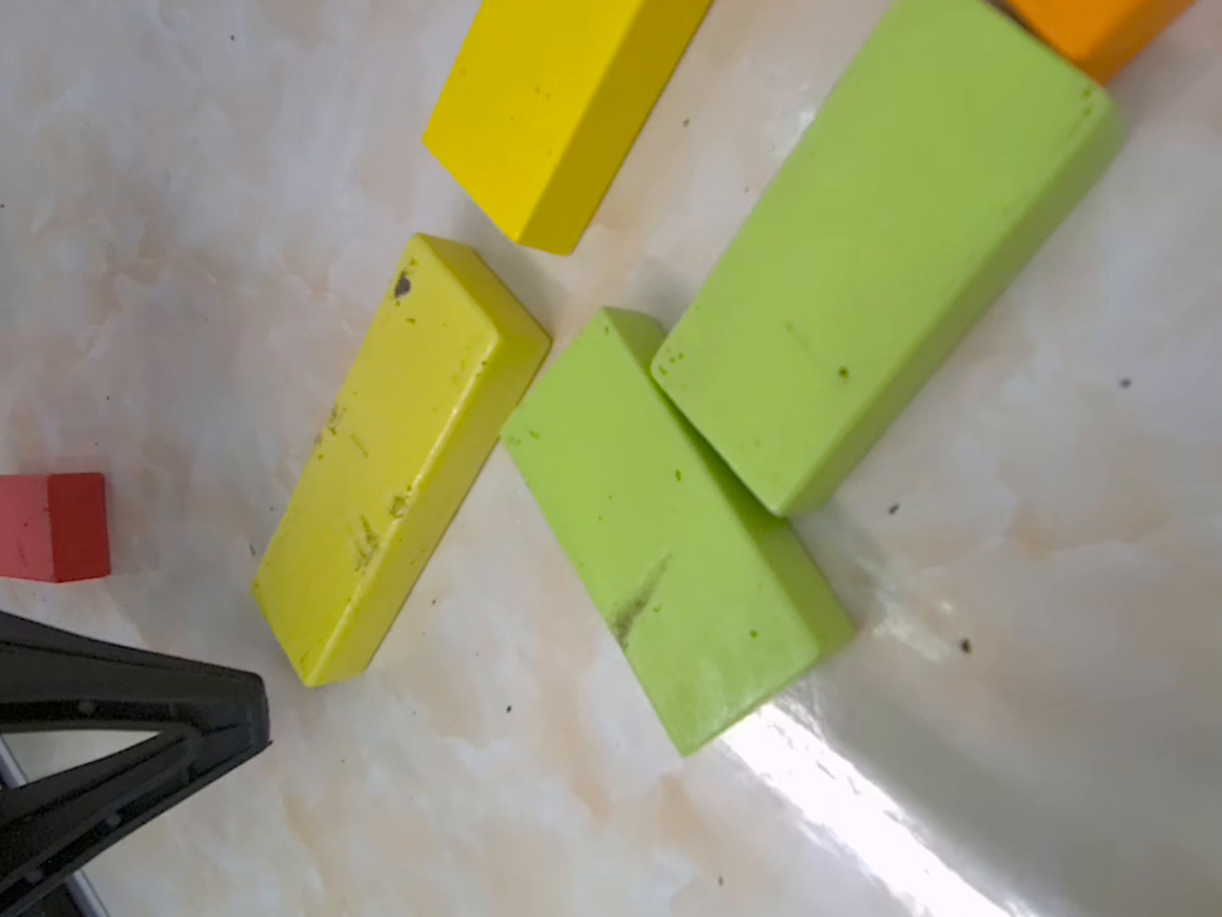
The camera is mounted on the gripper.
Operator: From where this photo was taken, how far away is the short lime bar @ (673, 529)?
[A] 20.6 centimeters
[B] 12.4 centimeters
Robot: B
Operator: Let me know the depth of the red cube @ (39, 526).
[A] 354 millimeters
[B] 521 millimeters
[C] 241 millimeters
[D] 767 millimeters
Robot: C
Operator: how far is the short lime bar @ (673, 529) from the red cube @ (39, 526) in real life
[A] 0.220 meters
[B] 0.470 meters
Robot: A
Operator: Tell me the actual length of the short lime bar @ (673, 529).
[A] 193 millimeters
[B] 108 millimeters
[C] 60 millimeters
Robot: C
